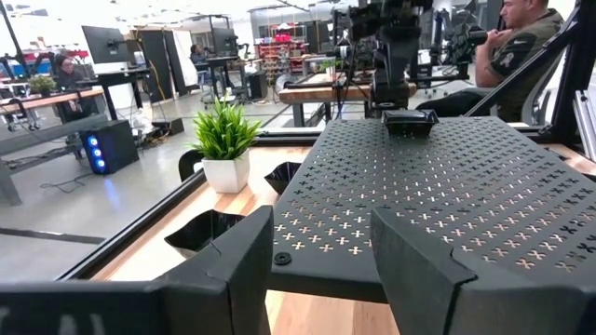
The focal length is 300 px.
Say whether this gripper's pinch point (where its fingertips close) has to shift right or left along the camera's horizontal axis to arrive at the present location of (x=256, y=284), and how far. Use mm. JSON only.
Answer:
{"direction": "left", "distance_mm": 21}

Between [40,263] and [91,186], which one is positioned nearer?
[40,263]

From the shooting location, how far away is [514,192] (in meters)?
0.22

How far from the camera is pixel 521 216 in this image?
0.19 m

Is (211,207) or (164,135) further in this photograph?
(164,135)

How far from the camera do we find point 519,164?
10.06 inches

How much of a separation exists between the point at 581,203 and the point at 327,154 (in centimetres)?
20.4

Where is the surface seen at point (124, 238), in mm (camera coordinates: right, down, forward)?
(-260, 102, 443)

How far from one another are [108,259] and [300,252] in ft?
1.18

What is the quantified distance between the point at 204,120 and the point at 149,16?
4690 millimetres

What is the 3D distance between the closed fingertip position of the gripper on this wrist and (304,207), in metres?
0.12

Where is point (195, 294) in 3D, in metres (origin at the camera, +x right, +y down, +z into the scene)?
(-0.015, 0.018, 0.043)

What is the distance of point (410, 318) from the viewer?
78mm

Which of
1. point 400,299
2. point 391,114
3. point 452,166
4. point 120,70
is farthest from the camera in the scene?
point 120,70

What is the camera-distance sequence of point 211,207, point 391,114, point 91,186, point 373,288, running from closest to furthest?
point 373,288, point 391,114, point 211,207, point 91,186

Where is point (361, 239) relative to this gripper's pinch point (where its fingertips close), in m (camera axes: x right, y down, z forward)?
(0.028, 0.024, 0.078)

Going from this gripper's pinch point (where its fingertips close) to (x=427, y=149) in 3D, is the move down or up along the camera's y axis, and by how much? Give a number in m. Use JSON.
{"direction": "up", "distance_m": 0.040}

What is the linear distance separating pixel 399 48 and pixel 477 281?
474 mm

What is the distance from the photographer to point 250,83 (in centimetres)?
478.4

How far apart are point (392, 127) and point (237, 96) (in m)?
4.74

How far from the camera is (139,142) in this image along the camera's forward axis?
4.20 meters

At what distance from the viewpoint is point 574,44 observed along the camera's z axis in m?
0.58

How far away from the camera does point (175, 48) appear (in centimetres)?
456.5

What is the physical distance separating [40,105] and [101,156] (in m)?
0.74

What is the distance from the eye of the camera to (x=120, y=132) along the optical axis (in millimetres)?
3537

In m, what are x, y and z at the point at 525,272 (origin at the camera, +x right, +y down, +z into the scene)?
(0.112, 0.051, 0.148)

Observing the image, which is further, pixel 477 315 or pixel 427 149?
pixel 427 149
